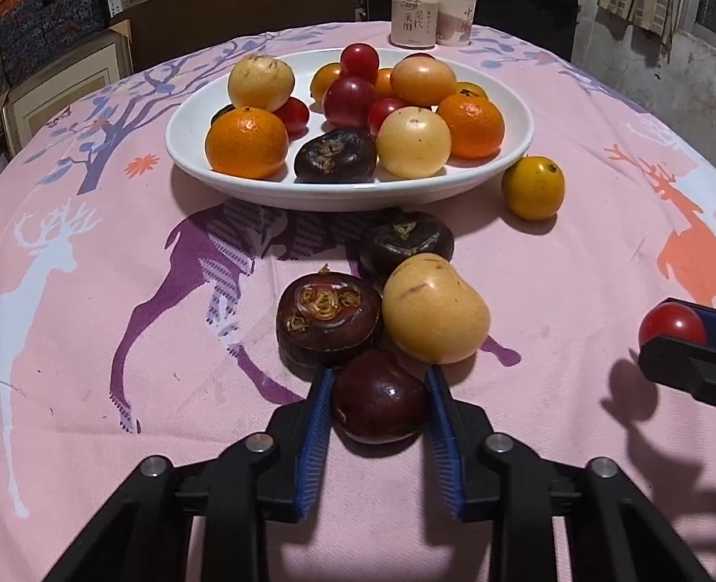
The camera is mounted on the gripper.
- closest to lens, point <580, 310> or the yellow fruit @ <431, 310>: the yellow fruit @ <431, 310>
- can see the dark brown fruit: yes
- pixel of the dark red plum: <380, 396>
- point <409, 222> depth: 15.6 cm
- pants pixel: not in view
